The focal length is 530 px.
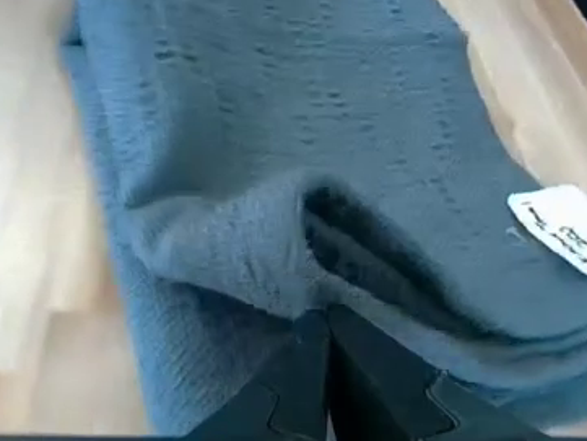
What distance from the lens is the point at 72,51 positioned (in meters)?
0.222

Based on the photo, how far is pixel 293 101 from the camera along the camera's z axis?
0.227m

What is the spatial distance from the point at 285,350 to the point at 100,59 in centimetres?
14.7

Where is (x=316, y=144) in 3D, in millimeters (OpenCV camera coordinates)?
(9, -31, 220)

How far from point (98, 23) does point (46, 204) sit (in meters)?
0.069

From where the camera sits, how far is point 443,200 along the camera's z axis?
222 mm

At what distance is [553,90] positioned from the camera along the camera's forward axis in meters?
0.352

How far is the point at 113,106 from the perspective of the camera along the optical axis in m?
0.179

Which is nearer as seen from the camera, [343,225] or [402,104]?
[343,225]

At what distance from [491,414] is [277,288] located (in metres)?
0.075

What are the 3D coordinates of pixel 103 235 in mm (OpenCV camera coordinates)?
(-65, 5, 179)

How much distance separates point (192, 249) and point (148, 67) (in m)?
0.079

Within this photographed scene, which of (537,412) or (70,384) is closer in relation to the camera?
(70,384)

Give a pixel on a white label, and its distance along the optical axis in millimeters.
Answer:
(581, 233), 210 millimeters

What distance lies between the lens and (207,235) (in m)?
0.139

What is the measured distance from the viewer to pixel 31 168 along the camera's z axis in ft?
0.605

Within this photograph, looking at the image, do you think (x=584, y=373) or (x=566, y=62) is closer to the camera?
(x=584, y=373)

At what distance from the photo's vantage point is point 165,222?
15.1 cm
